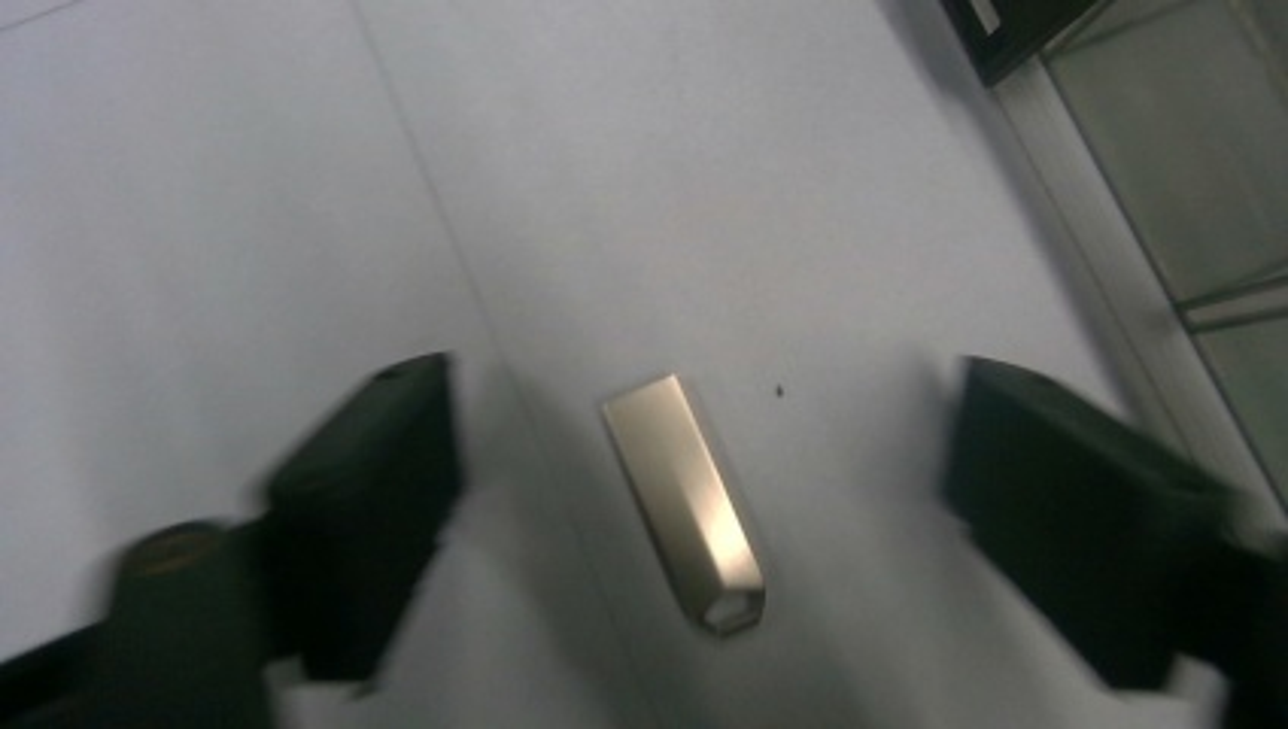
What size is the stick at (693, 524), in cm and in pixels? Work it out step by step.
Actual span ≈ 3.9 cm
Edges: (636, 390), (739, 630)
Span in the image = √((739 − 636)² + (630 − 390)²) = 261 px
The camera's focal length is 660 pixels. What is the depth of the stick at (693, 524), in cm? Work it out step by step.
Distance from the camera = focal length × actual span ÷ span in the image = 660 × 3.9 ÷ 261 = 9.9 cm
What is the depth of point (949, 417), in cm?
10.3
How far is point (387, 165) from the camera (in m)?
0.109
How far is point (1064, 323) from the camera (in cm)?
10.4
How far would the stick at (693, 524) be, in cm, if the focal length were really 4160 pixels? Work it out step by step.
Distance from the camera = focal length × actual span ÷ span in the image = 4160 × 3.9 ÷ 261 = 62.2 cm
